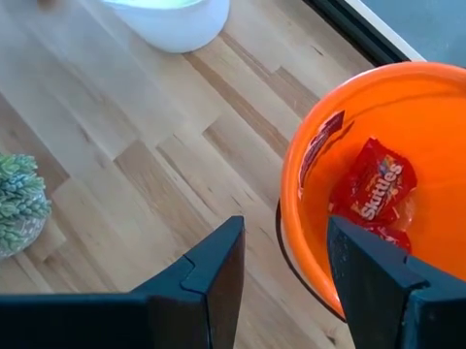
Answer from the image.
What planar nudge makes the fingers point straight at the orange bucket at pixel <449, 127>, in meters? Positive means right and up.
+0.127, +0.008
How far past the fingertips, in the pointing direction, is the orange bucket at pixel <449, 127>, in meters?
0.130
